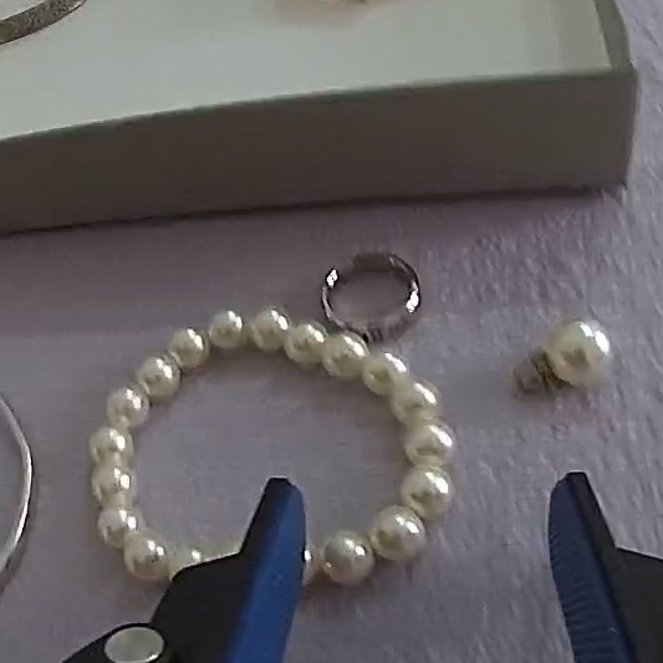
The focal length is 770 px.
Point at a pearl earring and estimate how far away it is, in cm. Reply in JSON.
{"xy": [571, 358], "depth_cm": 14.5}
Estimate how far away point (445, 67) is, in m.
0.218
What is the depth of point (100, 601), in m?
0.129
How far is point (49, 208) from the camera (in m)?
0.187
